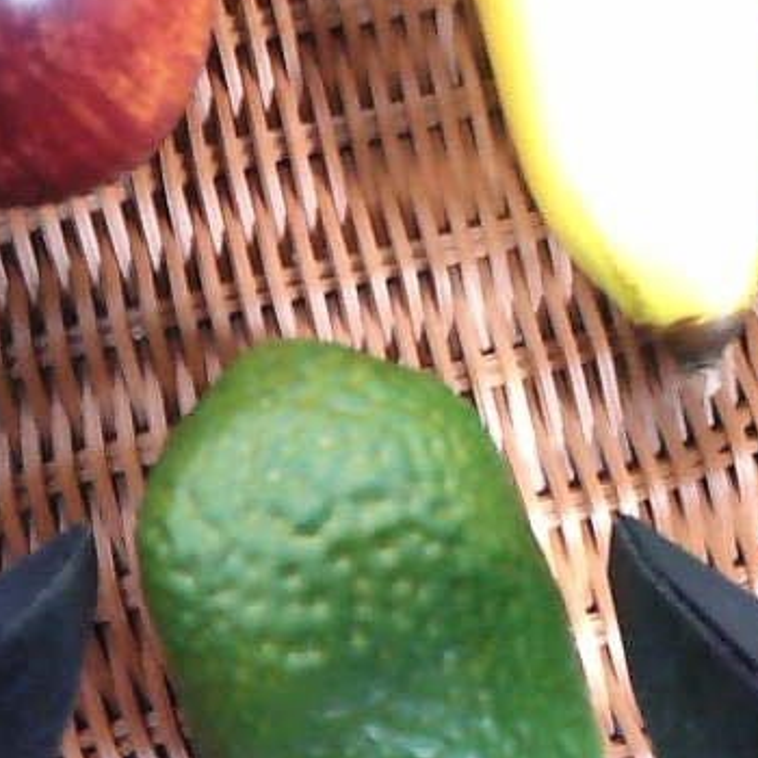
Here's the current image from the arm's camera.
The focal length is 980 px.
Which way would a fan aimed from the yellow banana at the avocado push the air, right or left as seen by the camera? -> left
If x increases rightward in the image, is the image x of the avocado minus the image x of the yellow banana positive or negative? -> negative
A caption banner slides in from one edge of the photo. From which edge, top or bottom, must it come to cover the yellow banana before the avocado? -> top
